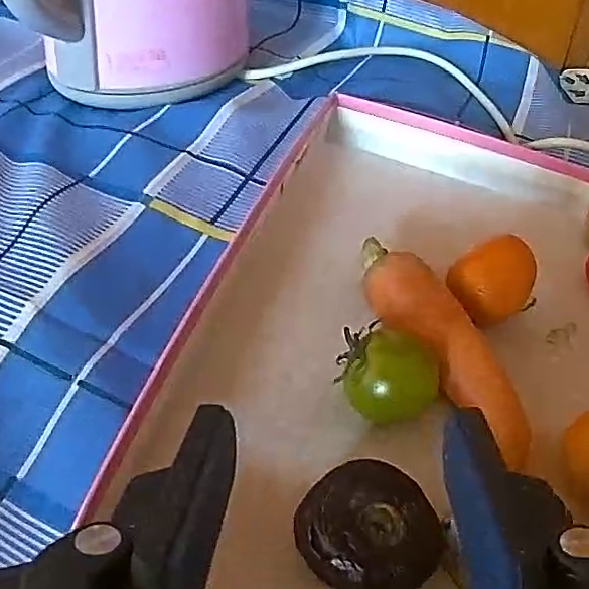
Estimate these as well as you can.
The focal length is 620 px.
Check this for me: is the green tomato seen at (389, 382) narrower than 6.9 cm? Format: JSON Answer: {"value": true}
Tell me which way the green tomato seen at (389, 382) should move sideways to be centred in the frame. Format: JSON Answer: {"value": "left"}
